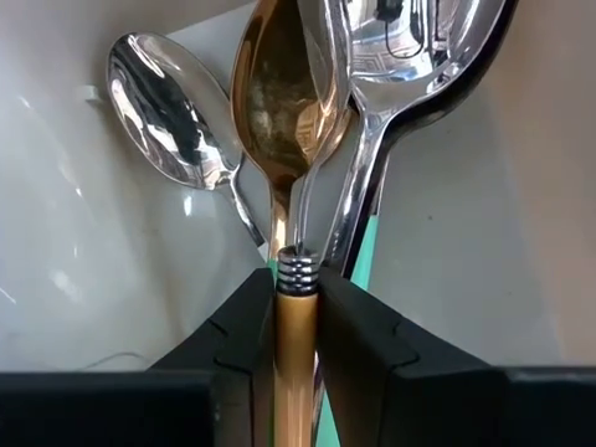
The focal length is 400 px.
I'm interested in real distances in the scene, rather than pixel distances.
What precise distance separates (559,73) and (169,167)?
0.369 feet

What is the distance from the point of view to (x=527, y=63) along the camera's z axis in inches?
4.67

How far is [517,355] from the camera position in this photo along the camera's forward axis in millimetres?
140

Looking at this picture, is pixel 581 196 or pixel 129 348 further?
pixel 129 348

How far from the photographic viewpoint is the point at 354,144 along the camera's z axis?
10.7 cm

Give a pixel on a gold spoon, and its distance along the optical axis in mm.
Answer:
(282, 87), 106 mm

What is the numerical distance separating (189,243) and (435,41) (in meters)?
0.098

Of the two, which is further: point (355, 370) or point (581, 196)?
point (581, 196)

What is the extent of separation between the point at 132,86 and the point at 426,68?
8.5 cm

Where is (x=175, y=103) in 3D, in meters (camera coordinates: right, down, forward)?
(-0.038, -0.037, 0.123)

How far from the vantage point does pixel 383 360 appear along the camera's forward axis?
0.063 metres

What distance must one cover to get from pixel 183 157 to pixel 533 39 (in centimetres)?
10.5

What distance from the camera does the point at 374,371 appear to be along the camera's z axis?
6.6cm

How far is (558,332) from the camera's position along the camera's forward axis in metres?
0.135

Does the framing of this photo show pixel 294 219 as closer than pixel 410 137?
Yes

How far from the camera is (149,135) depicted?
0.124 m

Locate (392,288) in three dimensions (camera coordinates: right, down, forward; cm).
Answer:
(3.2, 2.2, 14.2)

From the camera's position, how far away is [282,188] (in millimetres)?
109
